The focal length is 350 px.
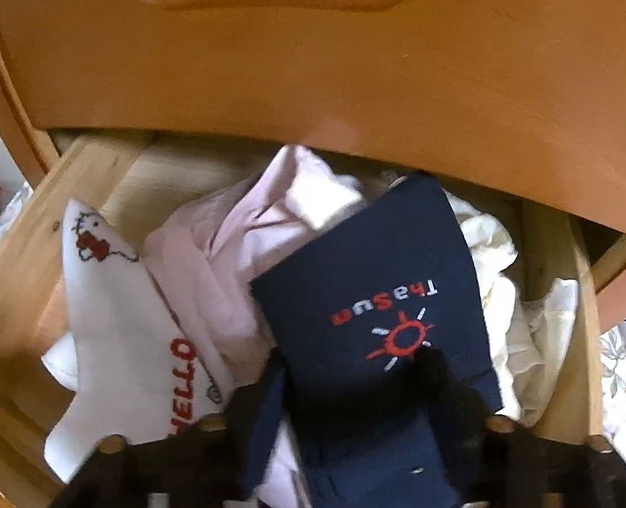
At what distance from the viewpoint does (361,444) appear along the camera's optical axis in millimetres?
110

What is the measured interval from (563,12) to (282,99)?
0.111 metres

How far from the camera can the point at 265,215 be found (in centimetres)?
14.4

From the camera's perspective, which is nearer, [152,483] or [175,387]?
[152,483]

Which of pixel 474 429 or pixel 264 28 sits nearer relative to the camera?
pixel 474 429

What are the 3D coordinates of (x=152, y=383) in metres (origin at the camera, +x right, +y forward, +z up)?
(-0.060, 0.112, -0.046)

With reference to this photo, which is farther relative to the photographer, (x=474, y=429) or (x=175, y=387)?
(x=175, y=387)

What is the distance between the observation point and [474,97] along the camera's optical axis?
4.31 inches

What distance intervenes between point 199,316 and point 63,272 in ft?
0.213

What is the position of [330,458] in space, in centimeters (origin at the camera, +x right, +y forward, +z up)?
(0.5, 10.9, -7.2)

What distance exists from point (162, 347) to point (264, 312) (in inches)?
1.60

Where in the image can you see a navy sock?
(379, 318)

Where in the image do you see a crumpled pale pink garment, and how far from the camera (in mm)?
(231, 250), 138 mm

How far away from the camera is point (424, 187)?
137mm

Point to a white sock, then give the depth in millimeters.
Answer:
(127, 318), 119 millimeters

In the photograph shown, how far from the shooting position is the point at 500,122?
4.48 inches

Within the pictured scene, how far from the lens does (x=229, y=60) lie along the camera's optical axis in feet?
0.405

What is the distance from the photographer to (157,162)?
28.9 cm

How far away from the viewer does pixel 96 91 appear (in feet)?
0.483

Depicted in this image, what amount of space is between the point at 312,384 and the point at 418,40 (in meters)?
0.124
